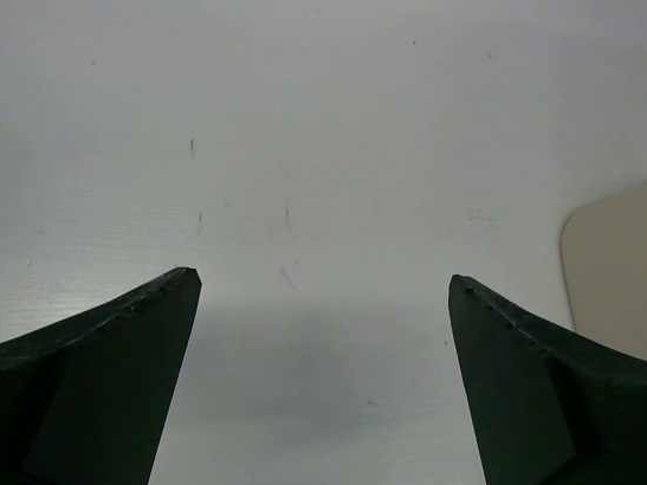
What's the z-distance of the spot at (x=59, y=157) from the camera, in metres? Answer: approximately 0.318 m
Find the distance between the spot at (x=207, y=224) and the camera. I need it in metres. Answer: approximately 0.336 m
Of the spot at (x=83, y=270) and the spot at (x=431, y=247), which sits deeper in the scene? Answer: the spot at (x=431, y=247)
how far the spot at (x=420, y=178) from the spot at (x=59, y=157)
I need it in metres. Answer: approximately 0.271 m
